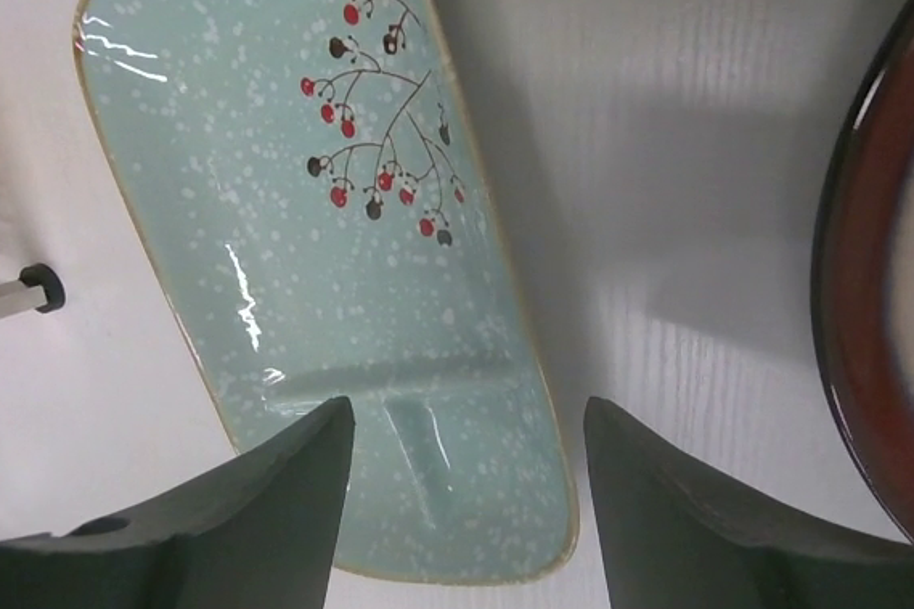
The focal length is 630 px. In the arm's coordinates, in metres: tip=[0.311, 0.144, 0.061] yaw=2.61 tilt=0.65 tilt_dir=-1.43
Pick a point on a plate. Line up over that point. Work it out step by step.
Plate: pixel (897, 245)
Spot straight below the gripper: (528, 355)
Offset right in the picture ≈ 0.084 m
Offset up in the picture ≈ 0.041 m
Picture right, in the arm's axes = (cos(yaw), sin(yaw)) = (cos(2.61), sin(2.61)) = (-0.862, 0.507)
Picture up, in the arm's axes = (-sin(yaw), cos(yaw)) = (-0.507, -0.862)
Move = offset right × picture right + offset up × picture up = 0.084 × (-0.862, 0.507) + 0.041 × (-0.507, -0.862) = (-0.093, 0.007) m
New position = tip + move = (0.311, 0.144) + (-0.093, 0.007) = (0.218, 0.151) m
Distance to move = √((-0.093)² + 0.007²) = 0.093 m
Lined up to begin with (within 0.02 m)? 0.093 ≥ 0.02, so no
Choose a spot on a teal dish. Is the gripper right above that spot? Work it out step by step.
Teal dish: pixel (272, 95)
Spot straight below the gripper: (528, 355)
Offset right in the picture ≈ -0.082 m
Offset up in the picture ≈ 0.071 m
Picture right, in the arm's axes = (cos(yaw), sin(yaw)) = (cos(2.61), sin(2.61)) = (-0.862, 0.507)
Picture up, in the arm's axes = (-sin(yaw), cos(yaw)) = (-0.507, -0.862)
Move = offset right × picture right + offset up × picture up = -0.082 × (-0.862, 0.507) + 0.071 × (-0.507, -0.862) = (0.035, -0.103) m
New position = tip + move = (0.311, 0.144) + (0.035, -0.103) = (0.346, 0.041) m
Distance to move = √(0.035² + (-0.103)²) = 0.109 m
Lined up (within 0.02 m)? 0.109 ≥ 0.02, so no
